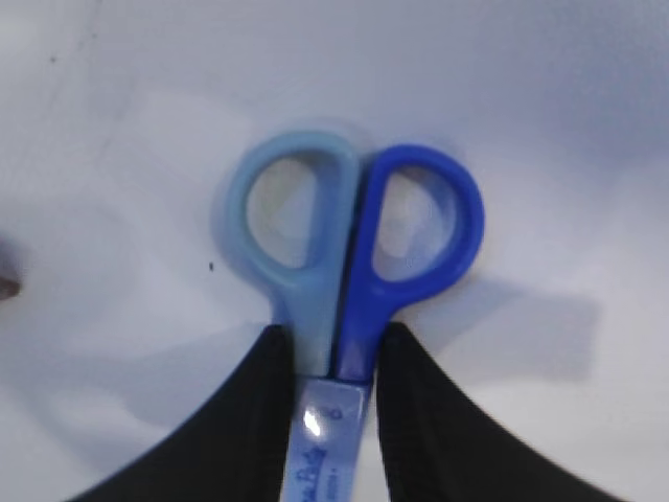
### Give the depth of the spot at 360,305 relative to the camera. Use cm. Answer in a sentence.
In this image, the depth of the spot at 360,305 is roughly 11 centimeters.

### distance from the spot at 124,214 to the spot at 181,74? Use cm. Answer in a sentence.
The distance of the spot at 124,214 from the spot at 181,74 is about 3 centimeters.

### how far away is the spot at 107,295 from the blue scissors seen at 350,235
Use cm. Answer in a sentence.
The real-world distance between the blue scissors seen at 350,235 and the spot at 107,295 is approximately 6 centimeters.

### Guess how far the spot at 19,455 is from the lens. Use cm. Answer in a sentence.
The distance from the camera to the spot at 19,455 is 14 centimeters.

### What is the depth value of the blue scissors seen at 350,235? Use cm. Answer in a sentence.
The distance from the camera to the blue scissors seen at 350,235 is 11 centimeters.

### Can you tell how far the spot at 124,214 is from the camera? Use cm. Answer in a sentence.
In this image, the depth of the spot at 124,214 is roughly 12 centimeters.

### Estimate the camera's range to the spot at 117,461. Use cm. Answer in a sentence.
The camera is separated from the spot at 117,461 by 14 centimeters.

